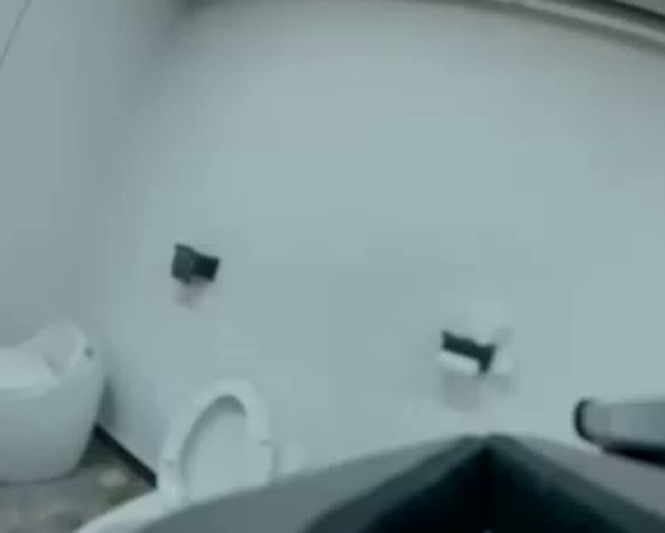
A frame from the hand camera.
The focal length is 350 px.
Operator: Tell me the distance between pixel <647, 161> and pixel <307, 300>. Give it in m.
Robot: 1.33 metres.
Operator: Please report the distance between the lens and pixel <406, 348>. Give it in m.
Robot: 1.13 metres.
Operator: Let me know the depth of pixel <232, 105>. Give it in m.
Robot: 1.68 metres.
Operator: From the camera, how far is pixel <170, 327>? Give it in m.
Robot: 1.60 metres.
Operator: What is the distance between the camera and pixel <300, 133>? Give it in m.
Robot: 1.46 metres.
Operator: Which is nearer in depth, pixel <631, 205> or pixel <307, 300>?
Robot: Pixel <631, 205>.
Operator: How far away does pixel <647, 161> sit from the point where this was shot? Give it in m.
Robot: 0.84 metres.
